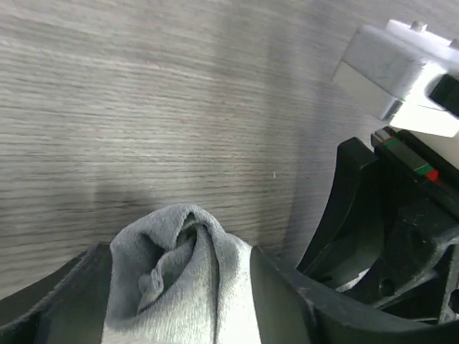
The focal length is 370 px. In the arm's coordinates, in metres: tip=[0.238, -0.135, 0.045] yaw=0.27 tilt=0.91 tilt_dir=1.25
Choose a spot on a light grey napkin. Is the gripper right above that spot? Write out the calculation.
Light grey napkin: at (180, 272)
Where the gripper would land: (168, 250)
Error right in the picture ≈ 0.004 m
Error up in the picture ≈ -0.011 m
Picture right, in the arm's axes = (cos(yaw), sin(yaw)) = (cos(0.27), sin(0.27)) = (0.964, 0.267)
Picture up, in the arm's axes = (-sin(yaw), cos(yaw)) = (-0.267, 0.964)
Move = error right × picture right + error up × picture up = 0.004 × (0.964, 0.267) + (-0.011) × (-0.267, 0.964) = (0.007, -0.010) m
Target = tip + move = (0.238, -0.135) + (0.007, -0.010) = (0.245, -0.145) m
Length of the move = √(0.007² + (-0.010)²) = 0.012 m
Lined up (within 0.02 m)? 0.012 < 0.02, so yes
